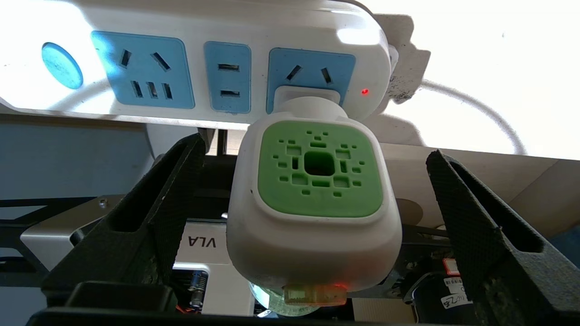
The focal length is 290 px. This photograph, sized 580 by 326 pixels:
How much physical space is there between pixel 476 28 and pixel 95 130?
1295 millimetres

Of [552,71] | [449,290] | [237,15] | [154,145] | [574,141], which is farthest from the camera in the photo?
[154,145]

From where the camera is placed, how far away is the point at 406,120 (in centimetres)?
18.7

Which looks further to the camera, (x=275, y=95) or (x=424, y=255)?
(x=424, y=255)

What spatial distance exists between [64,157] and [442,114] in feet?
4.03

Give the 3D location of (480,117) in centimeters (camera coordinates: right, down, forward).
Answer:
(12.3, -3.0, 18.5)

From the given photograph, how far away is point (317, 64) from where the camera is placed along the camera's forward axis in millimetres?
127

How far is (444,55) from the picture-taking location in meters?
0.15

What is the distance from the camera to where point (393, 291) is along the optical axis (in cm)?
41.3

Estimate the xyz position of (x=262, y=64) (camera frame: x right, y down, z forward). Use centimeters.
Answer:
(-1.2, -4.4, 12.8)

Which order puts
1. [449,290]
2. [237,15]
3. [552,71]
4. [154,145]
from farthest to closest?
[154,145] → [449,290] → [552,71] → [237,15]

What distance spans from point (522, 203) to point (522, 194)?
48 millimetres

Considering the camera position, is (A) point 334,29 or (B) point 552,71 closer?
(A) point 334,29

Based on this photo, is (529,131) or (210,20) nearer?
(210,20)

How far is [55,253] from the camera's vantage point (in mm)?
339

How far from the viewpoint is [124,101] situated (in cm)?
15.0

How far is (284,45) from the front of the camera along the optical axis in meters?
0.12

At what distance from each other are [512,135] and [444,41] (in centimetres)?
9.8

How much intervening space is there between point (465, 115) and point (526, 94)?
3.4 cm

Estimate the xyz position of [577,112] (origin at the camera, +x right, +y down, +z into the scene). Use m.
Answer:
(0.182, -0.032, 0.182)

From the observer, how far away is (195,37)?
122 millimetres

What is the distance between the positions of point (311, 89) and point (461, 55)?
0.286 ft

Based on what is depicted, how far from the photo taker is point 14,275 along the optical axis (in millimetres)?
383
